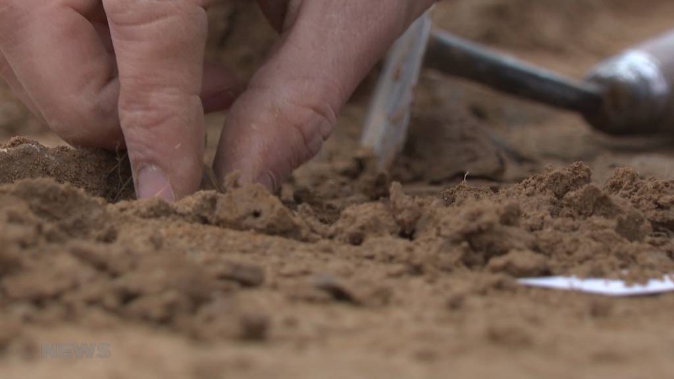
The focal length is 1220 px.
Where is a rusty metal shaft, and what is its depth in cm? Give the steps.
Pixel: (509, 74)
Edges: (428, 47), (599, 105)
Size in pixels = √((599 - 428)² + (105 - 47)²) = 181 px
Actual size ≈ 5.4 cm
Depth = focal length · actual size / size in pixels = 1220 · 5.4 / 181 = 36.4 cm
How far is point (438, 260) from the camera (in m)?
0.197
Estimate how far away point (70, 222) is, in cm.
19.8
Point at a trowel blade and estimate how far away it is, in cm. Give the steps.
Pixel: (396, 95)
Edges: (377, 167), (426, 12)
Size in pixels = √((426 - 377)² + (167 - 12)²) = 163 px
Actual size ≈ 4.2 cm
Depth = focal length · actual size / size in pixels = 1220 · 4.2 / 163 = 31.4 cm
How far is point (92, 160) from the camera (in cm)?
23.6
